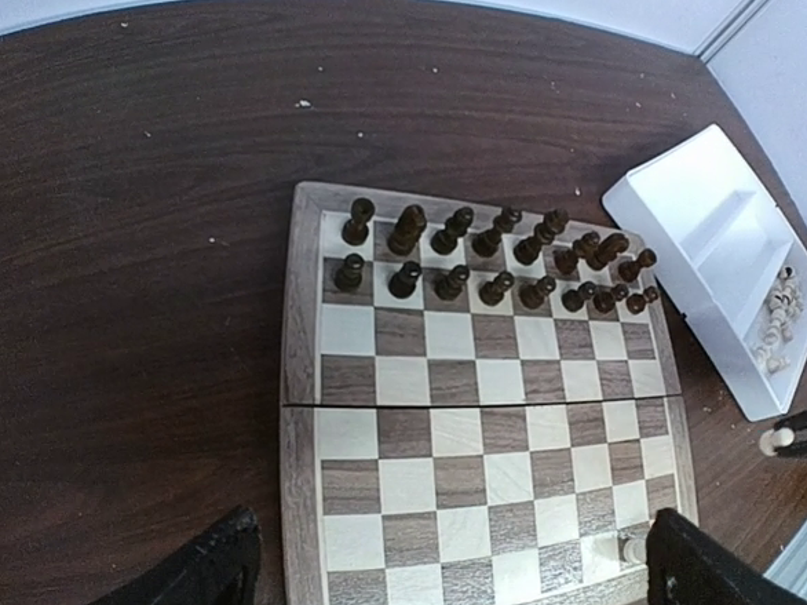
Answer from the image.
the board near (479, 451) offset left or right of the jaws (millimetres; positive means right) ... 14
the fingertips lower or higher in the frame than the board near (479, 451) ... lower
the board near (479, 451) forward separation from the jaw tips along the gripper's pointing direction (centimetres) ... 13.5
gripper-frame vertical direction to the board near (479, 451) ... down
